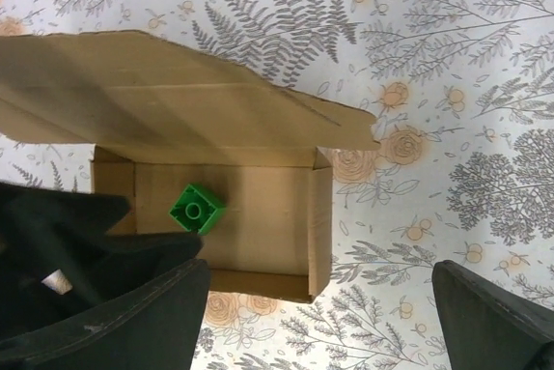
From the camera's view, to sweep the green cube at 197,210 away from the gripper, do you sweep to the right?
no
To hide the part of the box at 186,120, which half of the photo should you cover, the right or left?
left
Would a small pan to the left move the box at 186,120 closer to the edge of the picture?
no
